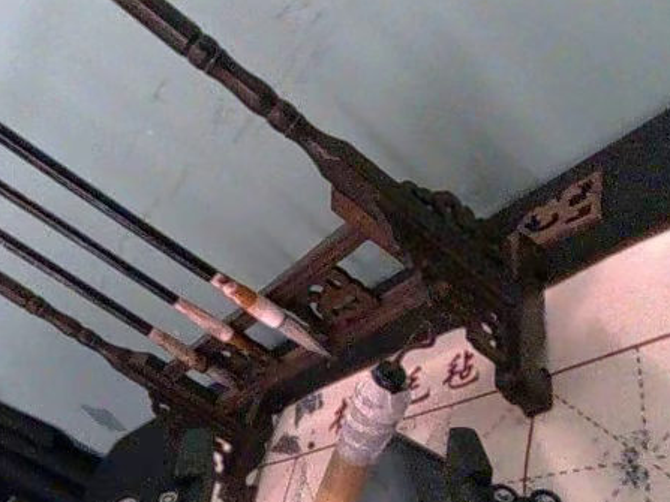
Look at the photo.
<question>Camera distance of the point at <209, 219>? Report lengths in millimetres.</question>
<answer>475 mm</answer>
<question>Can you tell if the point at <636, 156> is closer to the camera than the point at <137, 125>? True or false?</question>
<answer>true</answer>
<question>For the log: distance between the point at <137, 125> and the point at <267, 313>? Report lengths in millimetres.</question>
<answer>193 mm</answer>
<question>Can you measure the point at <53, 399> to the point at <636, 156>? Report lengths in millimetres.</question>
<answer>829 mm</answer>
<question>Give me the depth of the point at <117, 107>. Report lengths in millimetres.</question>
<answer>409 mm</answer>
